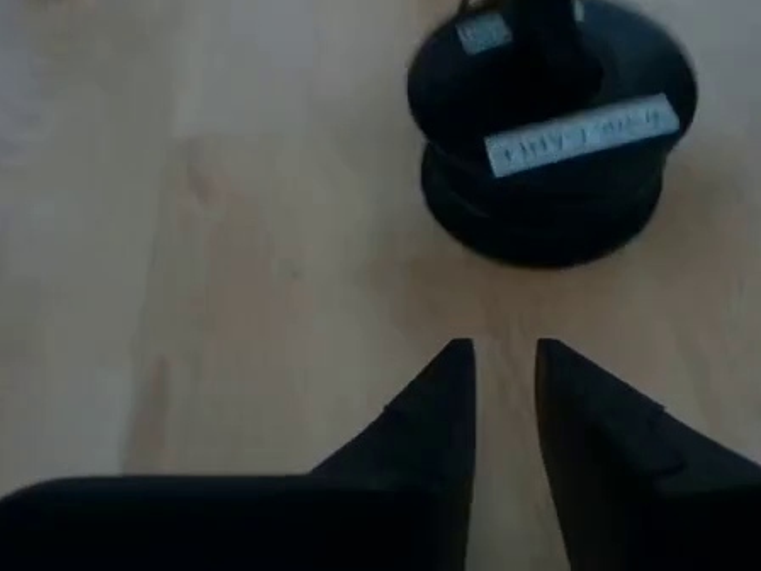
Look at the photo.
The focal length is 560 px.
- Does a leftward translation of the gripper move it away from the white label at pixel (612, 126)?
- yep
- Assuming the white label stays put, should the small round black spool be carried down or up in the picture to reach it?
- up
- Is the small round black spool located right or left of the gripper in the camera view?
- right
